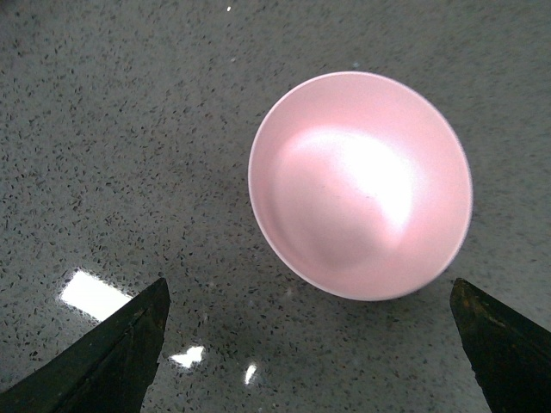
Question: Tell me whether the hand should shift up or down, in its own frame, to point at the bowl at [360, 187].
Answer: down

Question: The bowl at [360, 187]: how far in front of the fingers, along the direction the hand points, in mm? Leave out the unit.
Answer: 120

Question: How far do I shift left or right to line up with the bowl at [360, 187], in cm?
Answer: 4.5 to the right

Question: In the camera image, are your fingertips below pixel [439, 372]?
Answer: no

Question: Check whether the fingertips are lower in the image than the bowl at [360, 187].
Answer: yes

